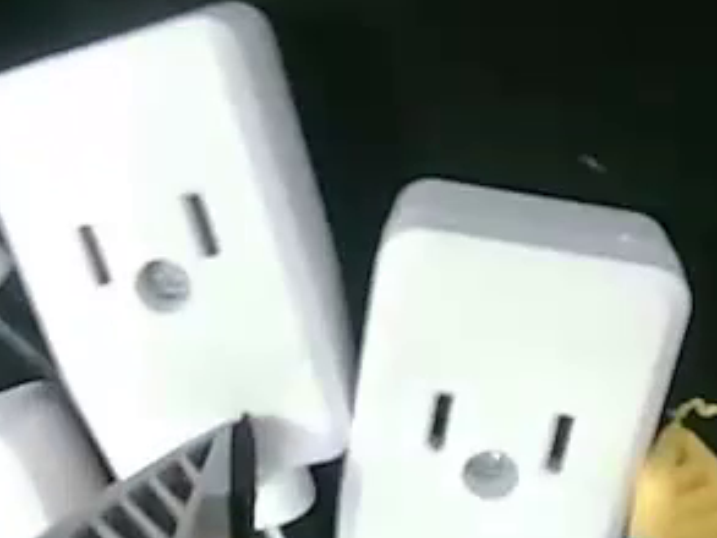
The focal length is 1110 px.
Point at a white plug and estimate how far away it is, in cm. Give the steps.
Location: (527, 314)
Edges: (355, 420), (640, 466)
Apparent span = sqrt((640 - 355)^2 + (466 - 420)^2) = 289 px
Actual span: about 3.1 cm
Distance from the camera = focal length * actual span / apparent span = 1110 * 3.1 / 289 = 11.9 cm
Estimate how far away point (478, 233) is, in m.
0.114
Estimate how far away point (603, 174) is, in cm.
12.7
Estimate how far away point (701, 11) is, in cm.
12.1
